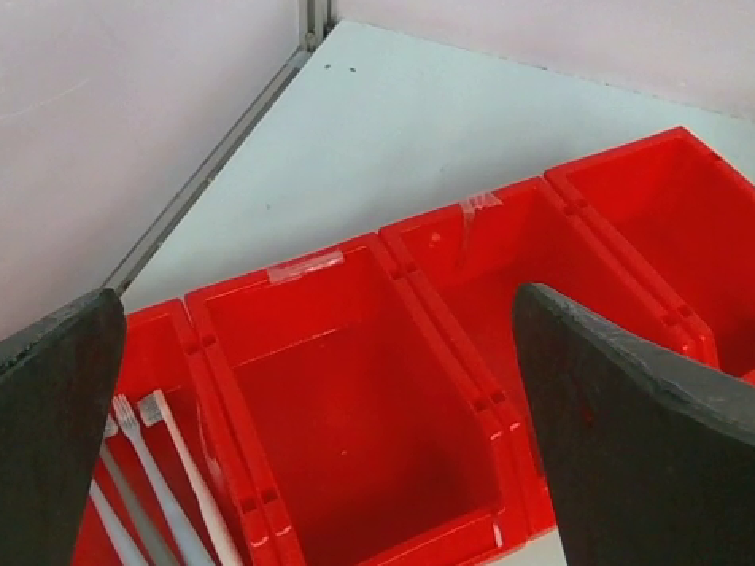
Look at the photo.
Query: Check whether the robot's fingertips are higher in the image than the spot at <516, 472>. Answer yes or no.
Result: Yes.
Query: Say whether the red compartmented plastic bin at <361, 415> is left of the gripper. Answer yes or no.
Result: No.
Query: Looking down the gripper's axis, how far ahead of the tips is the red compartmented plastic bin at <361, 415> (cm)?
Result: 9.3
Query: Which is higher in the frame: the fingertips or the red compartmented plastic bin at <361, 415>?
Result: The fingertips.
